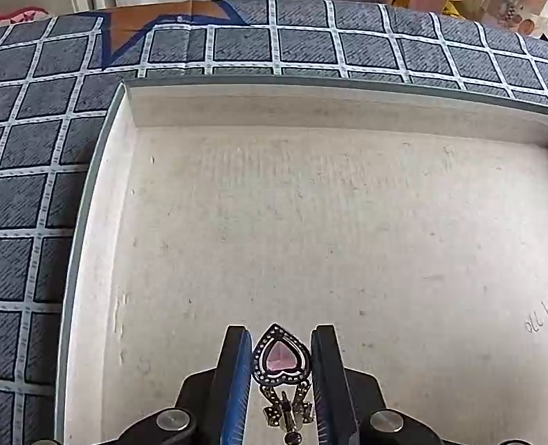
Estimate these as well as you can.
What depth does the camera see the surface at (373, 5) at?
294 millimeters
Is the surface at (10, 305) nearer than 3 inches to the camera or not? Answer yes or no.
no
